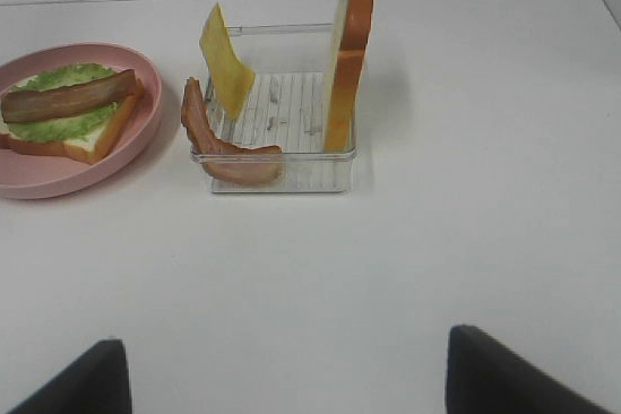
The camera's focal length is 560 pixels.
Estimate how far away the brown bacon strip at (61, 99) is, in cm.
49.8
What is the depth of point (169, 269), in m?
0.434
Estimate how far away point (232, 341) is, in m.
0.391
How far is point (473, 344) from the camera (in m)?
0.105
